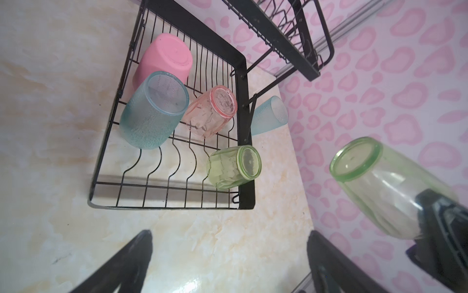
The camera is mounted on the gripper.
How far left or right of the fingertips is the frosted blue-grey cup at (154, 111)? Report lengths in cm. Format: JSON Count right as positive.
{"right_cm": -8.7}
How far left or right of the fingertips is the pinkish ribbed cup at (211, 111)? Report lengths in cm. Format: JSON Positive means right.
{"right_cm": -2.6}
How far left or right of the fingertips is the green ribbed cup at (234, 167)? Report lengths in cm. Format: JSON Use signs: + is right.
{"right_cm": 1.5}
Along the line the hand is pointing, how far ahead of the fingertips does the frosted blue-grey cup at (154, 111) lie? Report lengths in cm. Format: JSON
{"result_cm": 13.6}
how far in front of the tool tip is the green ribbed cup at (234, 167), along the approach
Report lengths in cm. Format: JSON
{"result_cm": 19.1}
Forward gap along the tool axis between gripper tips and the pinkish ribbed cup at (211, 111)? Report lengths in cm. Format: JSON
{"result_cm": 23.4}
